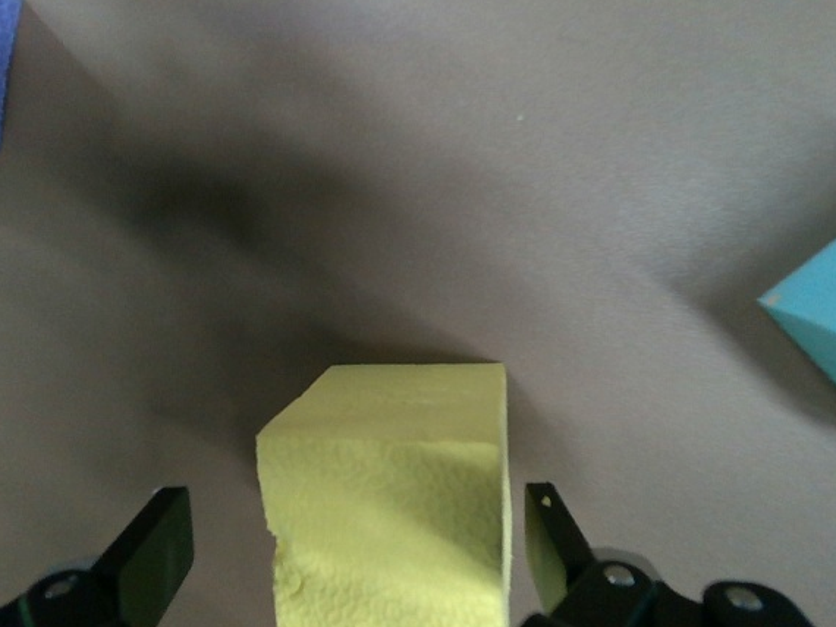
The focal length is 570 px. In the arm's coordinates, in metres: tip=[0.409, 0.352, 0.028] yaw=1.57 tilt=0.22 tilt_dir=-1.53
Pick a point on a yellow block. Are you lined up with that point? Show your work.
Yellow block: at (390, 498)
Going straight down, the gripper lands at: (359, 492)
Offset right in the picture ≈ 0.018 m
Offset up in the picture ≈ 0.018 m
Picture right, in the arm's axes = (cos(yaw), sin(yaw)) = (cos(1.57), sin(1.57)) = (0.001, 1.000)
Picture up, in the arm's axes = (-sin(yaw), cos(yaw)) = (-1.000, 0.001)
Move = offset right × picture right + offset up × picture up = 0.018 × (0.001, 1.000) + 0.018 × (-1.000, 0.001) = (-0.018, 0.018) m
Target = tip + move = (0.409, 0.352) + (-0.018, 0.018) = (0.391, 0.370) m
Distance to move = √((-0.018)² + 0.018²) = 0.025 m
Lined up (within 0.02 m)? 0.025 ≥ 0.02, so no
